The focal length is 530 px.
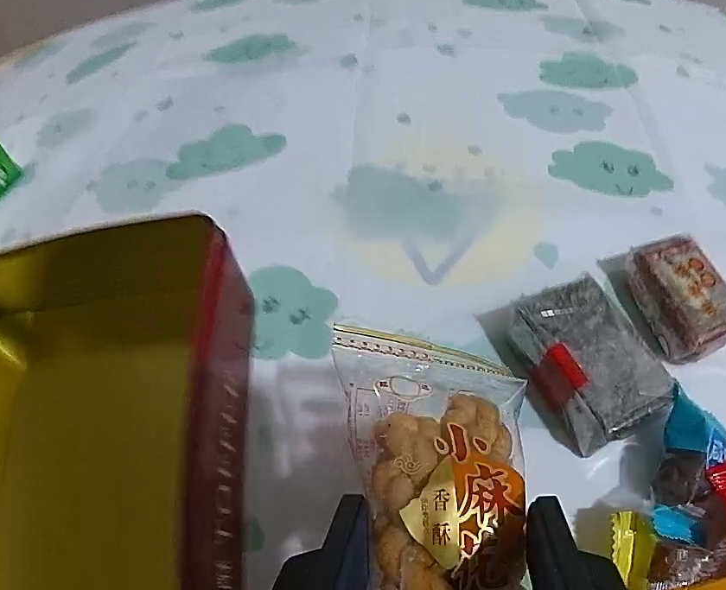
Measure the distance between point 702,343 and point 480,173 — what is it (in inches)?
5.36

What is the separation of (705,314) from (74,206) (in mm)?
332

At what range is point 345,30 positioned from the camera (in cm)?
35.8

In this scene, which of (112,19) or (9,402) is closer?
(9,402)

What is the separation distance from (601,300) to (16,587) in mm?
269

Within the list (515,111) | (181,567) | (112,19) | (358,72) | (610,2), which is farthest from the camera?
(112,19)

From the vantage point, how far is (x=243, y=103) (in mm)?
317

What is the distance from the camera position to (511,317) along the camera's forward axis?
19.1cm

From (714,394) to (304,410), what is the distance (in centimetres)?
16.6

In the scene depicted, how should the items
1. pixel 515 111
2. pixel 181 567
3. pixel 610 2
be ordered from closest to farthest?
pixel 181 567 → pixel 515 111 → pixel 610 2

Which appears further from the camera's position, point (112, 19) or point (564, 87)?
point (112, 19)

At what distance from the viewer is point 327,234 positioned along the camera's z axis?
0.805 ft

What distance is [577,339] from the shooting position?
0.17m

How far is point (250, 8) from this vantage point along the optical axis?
0.41 meters

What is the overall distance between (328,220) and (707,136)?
0.23 metres

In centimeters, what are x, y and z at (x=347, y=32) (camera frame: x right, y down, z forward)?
(-1.8, -19.2, 35.7)

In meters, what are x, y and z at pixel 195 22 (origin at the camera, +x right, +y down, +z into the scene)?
(-0.151, -0.237, 0.404)

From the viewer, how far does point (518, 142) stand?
0.27 meters

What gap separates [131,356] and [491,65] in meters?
0.27

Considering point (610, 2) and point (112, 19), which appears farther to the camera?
point (112, 19)

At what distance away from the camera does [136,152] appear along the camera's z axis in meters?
0.30

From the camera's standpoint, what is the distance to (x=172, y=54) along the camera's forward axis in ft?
1.23

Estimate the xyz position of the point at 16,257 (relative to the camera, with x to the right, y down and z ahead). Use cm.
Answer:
(-15.8, -2.3, 20.6)
